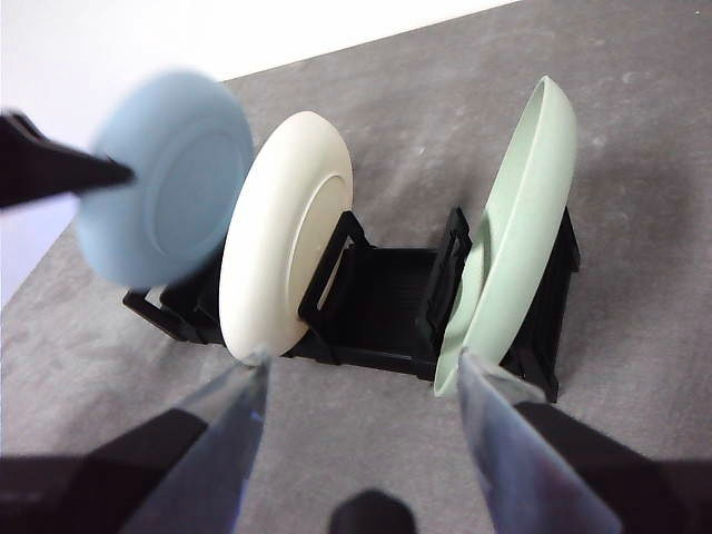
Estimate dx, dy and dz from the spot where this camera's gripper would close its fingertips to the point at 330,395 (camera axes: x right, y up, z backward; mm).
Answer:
(-28, -81, -280)

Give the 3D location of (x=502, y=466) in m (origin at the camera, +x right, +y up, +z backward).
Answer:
(0.028, -0.041, -0.102)

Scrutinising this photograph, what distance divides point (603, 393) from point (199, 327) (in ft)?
1.21

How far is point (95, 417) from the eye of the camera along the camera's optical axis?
0.53m

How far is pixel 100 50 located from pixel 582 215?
93.1 cm

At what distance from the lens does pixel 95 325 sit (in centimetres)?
64.1

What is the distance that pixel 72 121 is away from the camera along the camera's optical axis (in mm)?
1103

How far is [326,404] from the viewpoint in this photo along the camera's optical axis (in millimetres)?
410

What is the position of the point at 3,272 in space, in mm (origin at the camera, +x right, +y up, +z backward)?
(-579, -10, -807)

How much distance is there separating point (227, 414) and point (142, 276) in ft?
1.02

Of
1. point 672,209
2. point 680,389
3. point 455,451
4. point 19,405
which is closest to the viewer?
point 680,389

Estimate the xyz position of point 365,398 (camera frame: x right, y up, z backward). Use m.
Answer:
(0.000, -0.106, -0.397)

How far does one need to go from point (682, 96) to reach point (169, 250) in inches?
17.47

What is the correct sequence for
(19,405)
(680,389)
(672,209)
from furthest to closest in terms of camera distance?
1. (19,405)
2. (672,209)
3. (680,389)

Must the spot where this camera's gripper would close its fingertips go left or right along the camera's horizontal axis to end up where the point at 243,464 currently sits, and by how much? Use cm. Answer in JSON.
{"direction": "left", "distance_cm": 2.6}

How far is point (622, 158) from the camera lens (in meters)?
0.42

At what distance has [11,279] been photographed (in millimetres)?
815

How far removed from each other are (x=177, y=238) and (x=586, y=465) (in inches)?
14.32

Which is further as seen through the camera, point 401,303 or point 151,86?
point 401,303

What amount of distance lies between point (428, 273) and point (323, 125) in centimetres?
15.9

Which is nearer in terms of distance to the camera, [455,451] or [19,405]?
[455,451]

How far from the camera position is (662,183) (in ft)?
1.28

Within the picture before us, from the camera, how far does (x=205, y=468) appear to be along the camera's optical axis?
0.09 meters

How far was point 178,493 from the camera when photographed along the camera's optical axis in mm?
80

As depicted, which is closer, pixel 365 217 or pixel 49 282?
pixel 365 217

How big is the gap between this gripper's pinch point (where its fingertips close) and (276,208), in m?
0.19

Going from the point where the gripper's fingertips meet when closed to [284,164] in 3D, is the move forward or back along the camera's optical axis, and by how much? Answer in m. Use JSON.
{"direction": "forward", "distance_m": 0.178}
